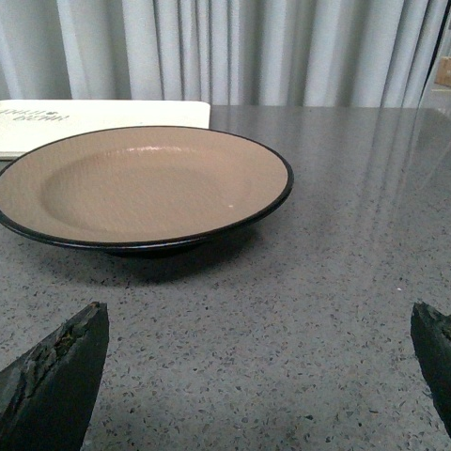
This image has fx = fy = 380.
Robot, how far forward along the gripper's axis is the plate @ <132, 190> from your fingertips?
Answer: 224 mm
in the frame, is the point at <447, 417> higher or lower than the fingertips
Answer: lower
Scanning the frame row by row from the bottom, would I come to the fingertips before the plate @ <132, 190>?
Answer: yes
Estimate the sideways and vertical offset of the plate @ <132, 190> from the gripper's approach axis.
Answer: 85 mm left; 64 mm down
